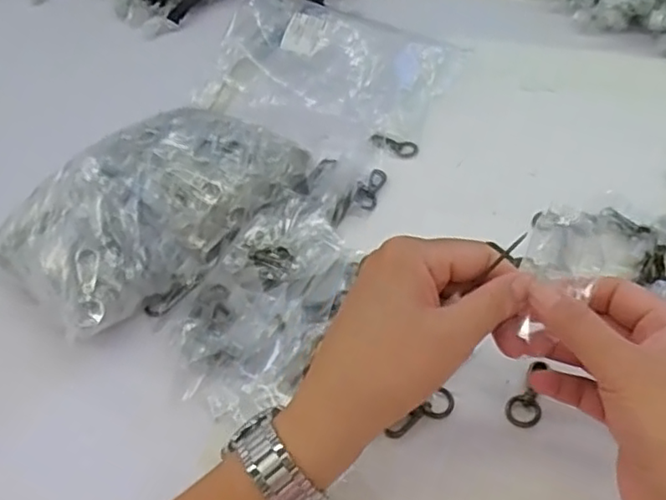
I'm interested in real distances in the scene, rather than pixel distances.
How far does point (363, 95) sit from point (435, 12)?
0.830ft

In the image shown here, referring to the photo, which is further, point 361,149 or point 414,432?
point 361,149

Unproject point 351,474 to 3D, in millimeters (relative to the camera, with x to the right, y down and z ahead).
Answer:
(12, 140, 396)

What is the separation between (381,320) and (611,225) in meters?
0.278

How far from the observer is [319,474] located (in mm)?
313

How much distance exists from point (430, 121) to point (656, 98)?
230 millimetres

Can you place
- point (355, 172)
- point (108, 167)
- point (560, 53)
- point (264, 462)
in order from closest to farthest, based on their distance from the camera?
point (264, 462) < point (108, 167) < point (355, 172) < point (560, 53)

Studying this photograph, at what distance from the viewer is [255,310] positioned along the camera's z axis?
46.1 centimetres

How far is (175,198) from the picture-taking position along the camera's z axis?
0.520 m

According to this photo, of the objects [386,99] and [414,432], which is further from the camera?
[386,99]

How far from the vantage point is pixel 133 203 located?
50.3 centimetres

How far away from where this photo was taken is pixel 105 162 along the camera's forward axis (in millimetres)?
516

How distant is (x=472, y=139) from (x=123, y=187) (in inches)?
12.57

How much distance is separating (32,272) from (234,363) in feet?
0.595

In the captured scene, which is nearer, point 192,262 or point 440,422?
point 440,422

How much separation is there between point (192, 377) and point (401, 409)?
0.192 meters

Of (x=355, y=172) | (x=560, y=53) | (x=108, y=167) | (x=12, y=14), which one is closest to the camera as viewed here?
(x=108, y=167)

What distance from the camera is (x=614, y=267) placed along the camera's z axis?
46.9cm

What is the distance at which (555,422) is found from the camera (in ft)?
1.300

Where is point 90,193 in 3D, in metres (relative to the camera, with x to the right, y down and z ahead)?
(-0.183, -0.043, 0.498)

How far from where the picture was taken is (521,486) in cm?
37.1

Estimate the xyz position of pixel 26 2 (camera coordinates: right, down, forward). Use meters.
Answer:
(-0.434, -0.351, 0.939)

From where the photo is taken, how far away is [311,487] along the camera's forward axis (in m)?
0.312
